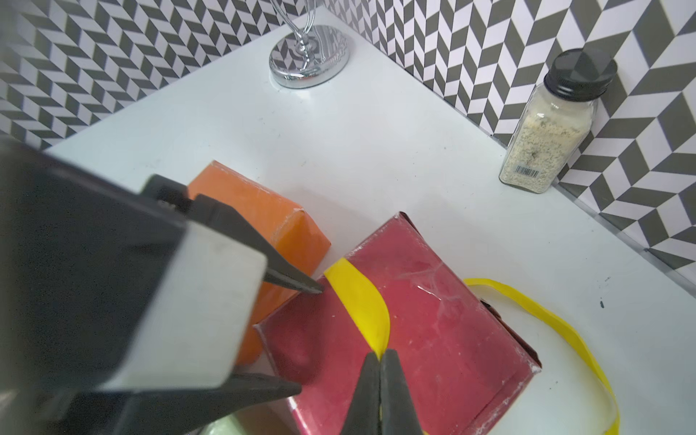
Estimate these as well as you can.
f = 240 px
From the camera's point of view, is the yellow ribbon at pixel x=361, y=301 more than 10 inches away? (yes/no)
no
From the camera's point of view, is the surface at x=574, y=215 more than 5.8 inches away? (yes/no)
yes
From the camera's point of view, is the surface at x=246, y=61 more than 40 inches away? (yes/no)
no
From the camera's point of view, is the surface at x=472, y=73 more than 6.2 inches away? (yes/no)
yes
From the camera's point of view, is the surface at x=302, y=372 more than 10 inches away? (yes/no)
no
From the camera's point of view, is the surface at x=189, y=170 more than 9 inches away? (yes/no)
yes
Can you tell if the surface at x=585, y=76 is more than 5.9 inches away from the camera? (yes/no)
yes
